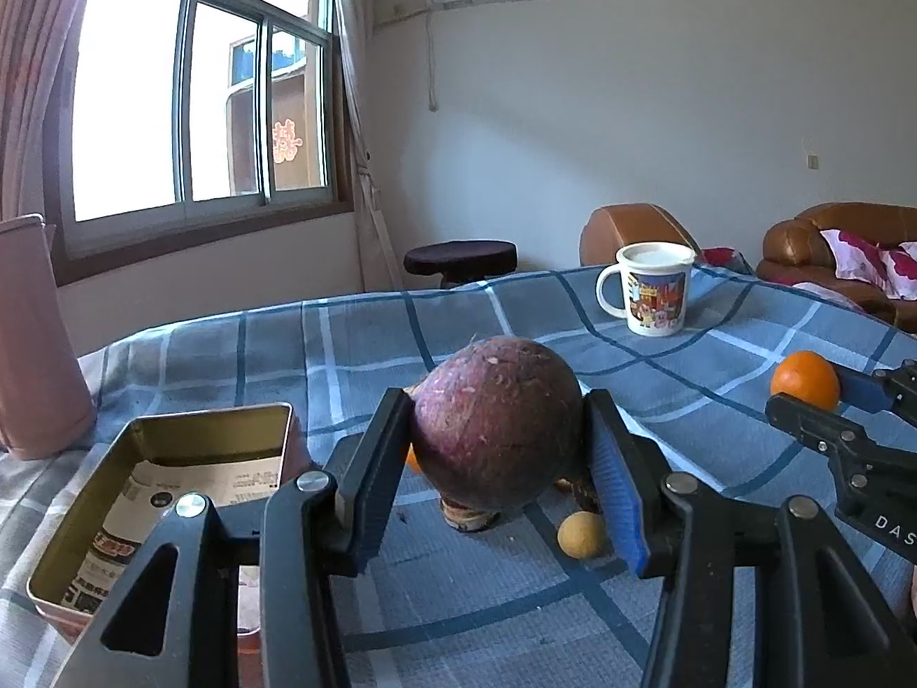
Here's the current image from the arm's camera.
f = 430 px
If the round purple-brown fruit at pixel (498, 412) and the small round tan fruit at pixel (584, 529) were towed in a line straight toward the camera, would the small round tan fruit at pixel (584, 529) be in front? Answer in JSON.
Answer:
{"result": "no"}
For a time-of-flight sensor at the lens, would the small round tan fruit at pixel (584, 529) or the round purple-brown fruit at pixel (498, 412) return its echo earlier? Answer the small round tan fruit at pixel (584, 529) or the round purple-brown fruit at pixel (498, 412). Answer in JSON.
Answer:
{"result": "the round purple-brown fruit"}
